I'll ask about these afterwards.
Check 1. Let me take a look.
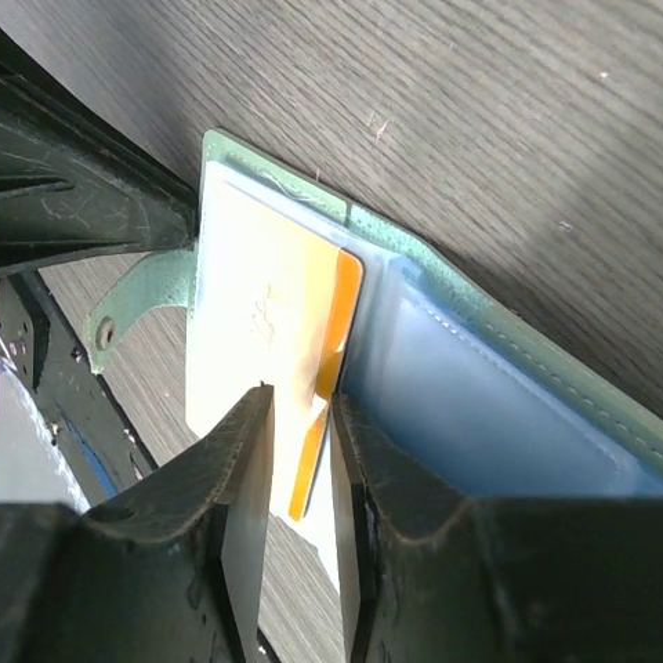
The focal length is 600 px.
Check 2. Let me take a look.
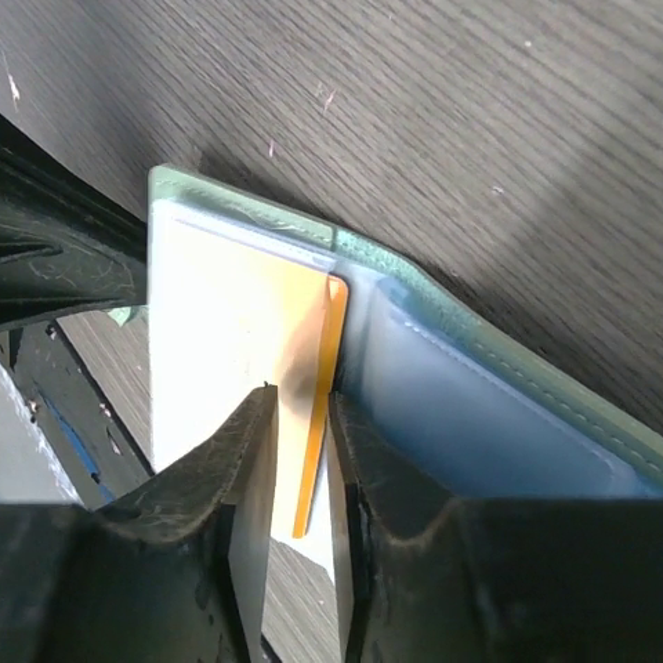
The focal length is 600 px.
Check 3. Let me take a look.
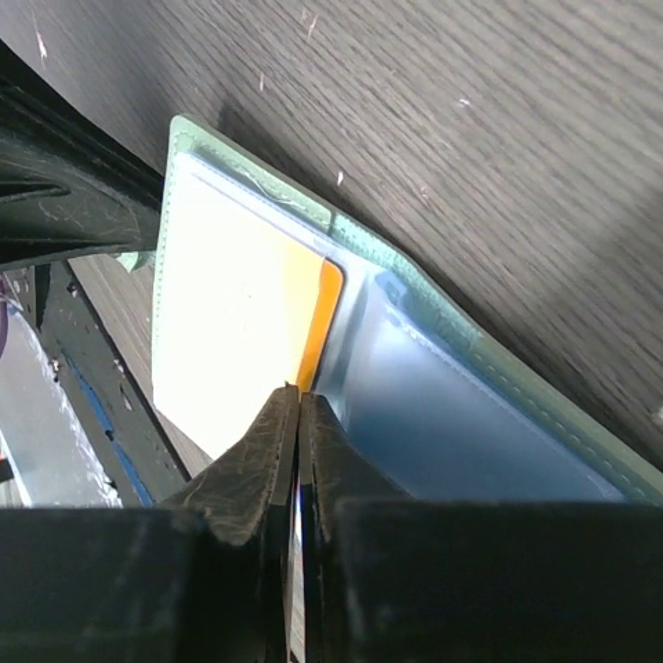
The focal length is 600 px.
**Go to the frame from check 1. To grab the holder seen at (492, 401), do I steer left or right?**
Right.

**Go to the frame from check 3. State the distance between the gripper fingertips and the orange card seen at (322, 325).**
About 0.022 metres.

